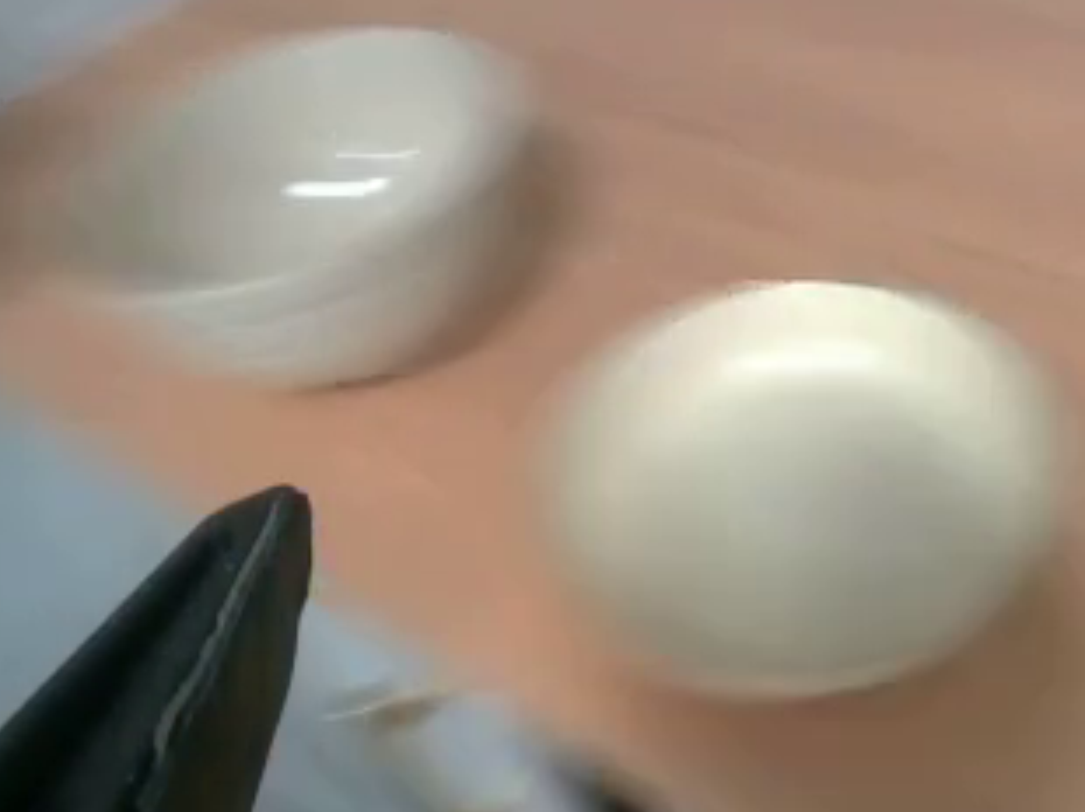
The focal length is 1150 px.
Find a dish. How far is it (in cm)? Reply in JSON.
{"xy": [803, 481], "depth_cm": 30.7}
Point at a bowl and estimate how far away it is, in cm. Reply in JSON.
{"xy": [309, 155], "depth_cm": 42.1}
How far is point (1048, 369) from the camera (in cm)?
32.4
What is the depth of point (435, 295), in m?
0.36
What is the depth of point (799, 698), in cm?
26.6
